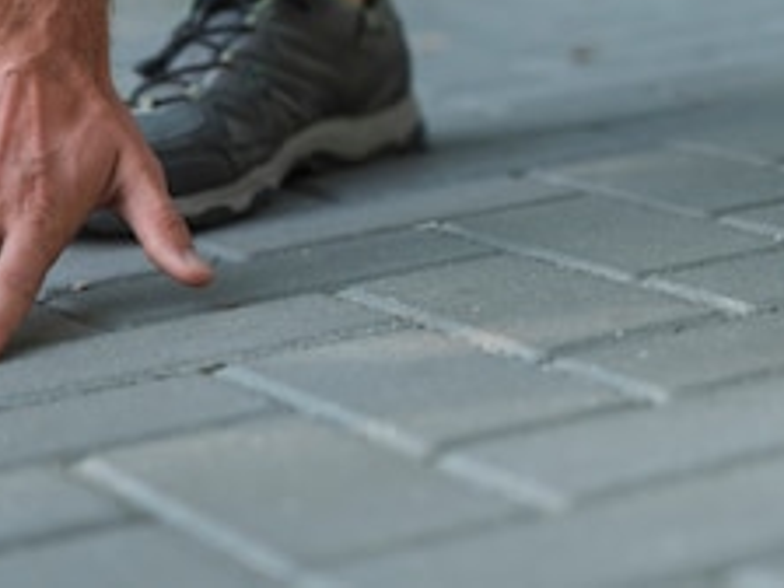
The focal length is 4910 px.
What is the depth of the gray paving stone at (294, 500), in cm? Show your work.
Edges: (96, 457), (497, 519)
Real size ≈ 15.8 cm
Size in pixels = sqrt((497 - 96)^2 + (519 - 457)^2) = 406 px
Distance = focal length * real size / size in pixels = 4910 * 15.8 / 406 = 191.1 cm
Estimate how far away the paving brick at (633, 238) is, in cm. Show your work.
Edges: (458, 222), (770, 242)
Real size ≈ 14.9 cm
Size in pixels = sqrt((770 - 458)^2 + (242 - 222)^2) = 313 px
Distance = focal length * real size / size in pixels = 4910 * 14.9 / 313 = 233.7 cm
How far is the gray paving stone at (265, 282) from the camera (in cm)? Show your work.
Edges: (59, 313), (468, 242)
Real size ≈ 19.3 cm
Size in pixels = sqrt((468 - 59)^2 + (313 - 242)^2) = 415 px
Distance = focal length * real size / size in pixels = 4910 * 19.3 / 415 = 228.3 cm
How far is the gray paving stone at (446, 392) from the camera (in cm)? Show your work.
Edges: (242, 384), (598, 387)
Real size ≈ 14.9 cm
Size in pixels = sqrt((598 - 242)^2 + (387 - 384)^2) = 356 px
Distance = focal length * real size / size in pixels = 4910 * 14.9 / 356 = 205.5 cm
